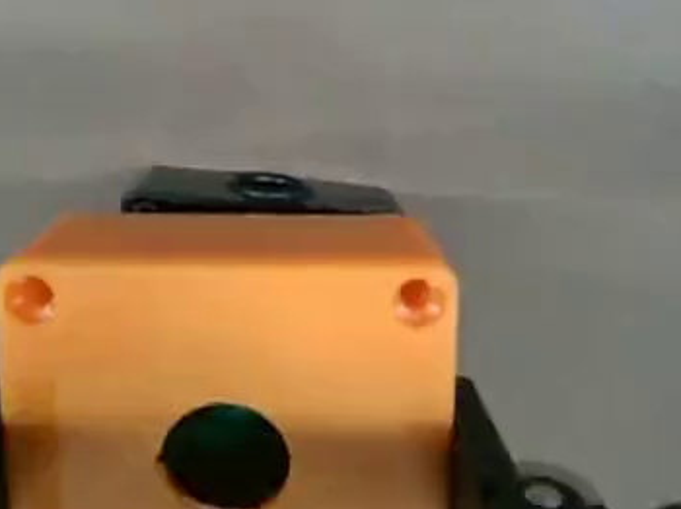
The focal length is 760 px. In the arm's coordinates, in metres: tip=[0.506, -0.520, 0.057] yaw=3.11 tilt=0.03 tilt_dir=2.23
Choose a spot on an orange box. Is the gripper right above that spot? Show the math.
Orange box: pixel (224, 410)
Going straight down, the gripper lands at: (239, 395)
Error right in the image ≈ -0.001 m
Error up in the image ≈ 0.012 m
Image right, in the arm's axes = (cos(yaw), sin(yaw)) = (cos(3.11), sin(3.11)) = (-1.000, 0.032)
Image up, in the arm's axes = (-sin(yaw), cos(yaw)) = (-0.032, -1.000)
Move = error right × image right + error up × image up = -0.001 × (-1.000, 0.032) + 0.012 × (-0.032, -1.000) = (0.001, -0.012) m
New position = tip + move = (0.506, -0.520) + (0.001, -0.012) = (0.507, -0.532) m
Distance to move = √(0.001² + (-0.012)²) = 0.012 m
Lined up (within 0.02 m)? 0.012 < 0.02, so yes
